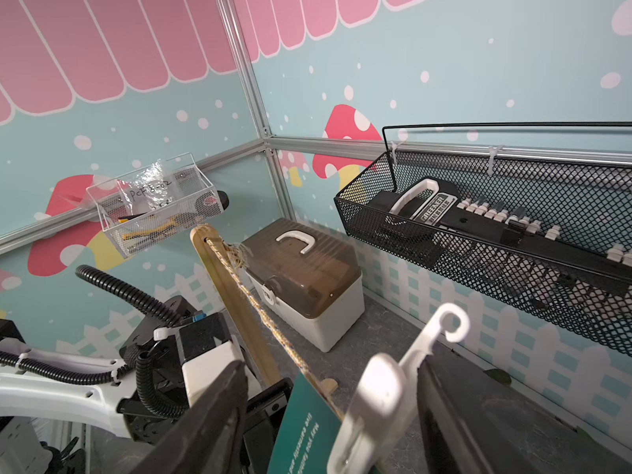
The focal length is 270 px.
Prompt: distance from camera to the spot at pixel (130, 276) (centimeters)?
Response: 78.5 cm, roughly.

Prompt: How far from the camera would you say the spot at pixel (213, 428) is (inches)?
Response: Maybe 2.6 in.

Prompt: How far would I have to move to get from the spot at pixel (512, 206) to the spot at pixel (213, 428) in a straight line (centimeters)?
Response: Straight line: 44.0 cm.

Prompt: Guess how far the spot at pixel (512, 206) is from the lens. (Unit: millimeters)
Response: Its depth is about 368 mm.

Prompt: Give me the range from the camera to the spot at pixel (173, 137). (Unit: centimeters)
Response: The spot at pixel (173, 137) sits about 75.3 cm away.

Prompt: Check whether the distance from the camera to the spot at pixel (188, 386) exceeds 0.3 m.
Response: no

